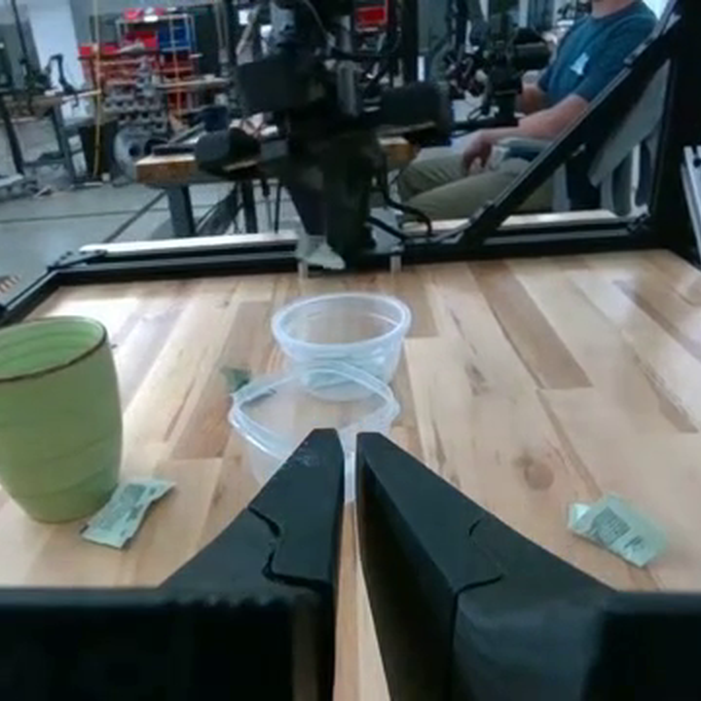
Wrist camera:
(1) I'm aiming for the green cup: left or right from here?
Solution: Looks like left.
(2) what's the forward distance to the green cup from the fingertips along the tool axis
I need it in cm.
Solution: The green cup: 21.6 centimeters.
